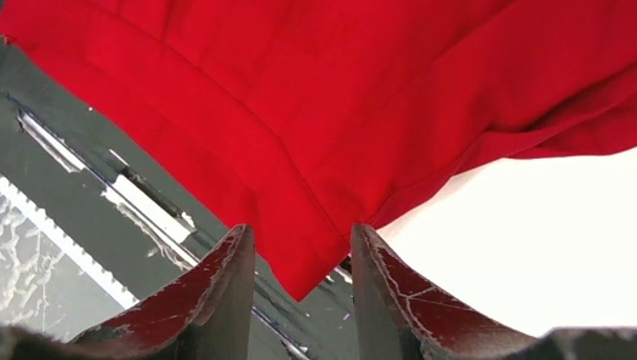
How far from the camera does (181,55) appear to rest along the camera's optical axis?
348mm

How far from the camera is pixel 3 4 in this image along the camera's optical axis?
369mm

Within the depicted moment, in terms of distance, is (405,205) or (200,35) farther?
(200,35)

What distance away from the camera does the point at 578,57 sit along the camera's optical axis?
9.88 inches

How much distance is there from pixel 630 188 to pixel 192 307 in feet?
0.898

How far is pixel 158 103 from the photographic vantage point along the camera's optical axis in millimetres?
355

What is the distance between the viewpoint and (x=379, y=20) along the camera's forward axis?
280 mm

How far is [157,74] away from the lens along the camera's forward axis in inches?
13.89

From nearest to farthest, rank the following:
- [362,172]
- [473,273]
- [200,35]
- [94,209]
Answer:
[362,172]
[473,273]
[200,35]
[94,209]

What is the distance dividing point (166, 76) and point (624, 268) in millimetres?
300

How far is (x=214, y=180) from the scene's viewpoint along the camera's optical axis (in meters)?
0.345

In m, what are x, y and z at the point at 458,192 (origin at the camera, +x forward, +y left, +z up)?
(0.311, -0.082, -0.007)

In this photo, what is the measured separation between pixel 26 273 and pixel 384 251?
0.383 m

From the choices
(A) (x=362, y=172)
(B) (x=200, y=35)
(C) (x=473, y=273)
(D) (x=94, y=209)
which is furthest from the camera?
(D) (x=94, y=209)

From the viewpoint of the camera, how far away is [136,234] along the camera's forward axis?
14.75 inches

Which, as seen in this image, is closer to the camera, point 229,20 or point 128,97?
point 229,20

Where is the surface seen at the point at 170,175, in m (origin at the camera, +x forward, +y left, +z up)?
(0.366, 0.104, 0.003)

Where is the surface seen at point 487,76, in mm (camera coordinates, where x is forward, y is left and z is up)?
(259, -83, 51)

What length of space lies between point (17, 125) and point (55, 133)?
0.035 meters

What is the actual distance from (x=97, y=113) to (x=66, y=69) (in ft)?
0.132

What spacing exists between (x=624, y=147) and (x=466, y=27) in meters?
0.107

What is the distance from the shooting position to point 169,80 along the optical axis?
35.0 cm

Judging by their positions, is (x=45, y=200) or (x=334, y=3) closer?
(x=334, y=3)
